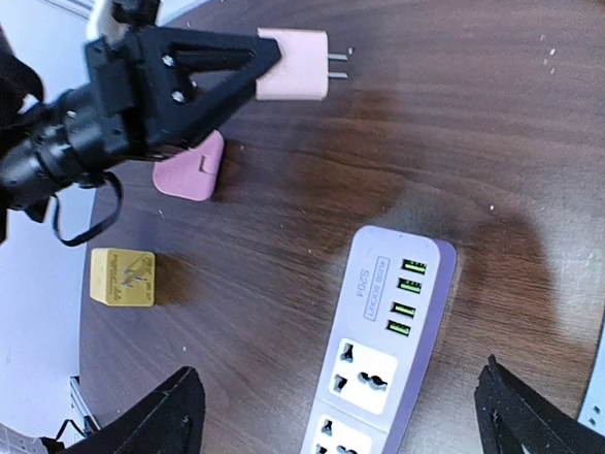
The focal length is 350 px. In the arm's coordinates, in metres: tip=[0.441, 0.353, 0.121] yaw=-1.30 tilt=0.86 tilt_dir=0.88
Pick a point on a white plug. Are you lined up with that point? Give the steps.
White plug: at (299, 77)
Spot straight below the gripper: (434, 348)
Gap right in the image ≈ -0.056 m
Gap up in the image ≈ 0.151 m
Image right, in the arm's axes = (cos(yaw), sin(yaw)) = (cos(-1.30), sin(-1.30)) = (0.267, -0.964)
Image up, in the arm's axes = (-sin(yaw), cos(yaw)) = (0.964, 0.267)
Move = gap right × image right + gap up × image up = -0.056 × (0.267, -0.964) + 0.151 × (0.964, 0.267) = (0.131, 0.094) m
Target = tip + move = (0.441, 0.353) + (0.131, 0.094) = (0.572, 0.447) m
Distance to move = √(0.131² + 0.094²) = 0.161 m
Lined up (within 0.02 m)? 0.161 ≥ 0.02, so no
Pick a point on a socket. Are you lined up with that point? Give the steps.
Socket: at (399, 273)
Spot straight below the gripper: (434, 348)
Gap right in the image ≈ -0.013 m
Gap up in the image ≈ 0.039 m
Image right, in the arm's axes = (cos(yaw), sin(yaw)) = (cos(-1.30), sin(-1.30)) = (0.267, -0.964)
Image up, in the arm's axes = (-sin(yaw), cos(yaw)) = (0.964, 0.267)
Move = gap right × image right + gap up × image up = -0.013 × (0.267, -0.964) + 0.039 × (0.964, 0.267) = (0.034, 0.023) m
Target = tip + move = (0.441, 0.353) + (0.034, 0.023) = (0.475, 0.376) m
Distance to move = √(0.034² + 0.023²) = 0.041 m
Lined up (within 0.02 m)? 0.041 ≥ 0.02, so no
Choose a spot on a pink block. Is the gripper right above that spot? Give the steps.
Pink block: at (187, 175)
Spot straight below the gripper: (434, 348)
Gap right in the image ≈ -0.201 m
Gap up in the image ≈ 0.128 m
Image right, in the arm's axes = (cos(yaw), sin(yaw)) = (cos(-1.30), sin(-1.30)) = (0.267, -0.964)
Image up, in the arm's axes = (-sin(yaw), cos(yaw)) = (0.964, 0.267)
Move = gap right × image right + gap up × image up = -0.201 × (0.267, -0.964) + 0.128 × (0.964, 0.267) = (0.070, 0.228) m
Target = tip + move = (0.441, 0.353) + (0.070, 0.228) = (0.511, 0.581) m
Distance to move = √(0.070² + 0.228²) = 0.239 m
Lined up (within 0.02 m)? 0.239 ≥ 0.02, so no
